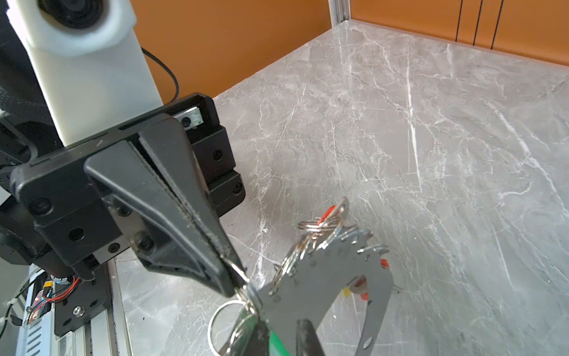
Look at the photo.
**the depth at the point at (479,259) (centimeters)? Just the number.**
30.0

**Please compute the straight-line distance between the point at (212,78) and the point at (543,312). Measure in centimeters. Just the number.**
70.8

**Find the distance between the point at (6,155) and the camera. Measure in centimeters. Just the number.**
21.2

**Estimate how far from the lens the point at (212,78) is. Measure in centimeters. Just the number.**
72.3

**Find the depth of the point at (476,174). Measure in centimeters. Just the number.**
36.6

**Tell me how far into the scene the point at (543,312) sits, measured from the camera. Measure in centimeters. Just the number.**
25.9

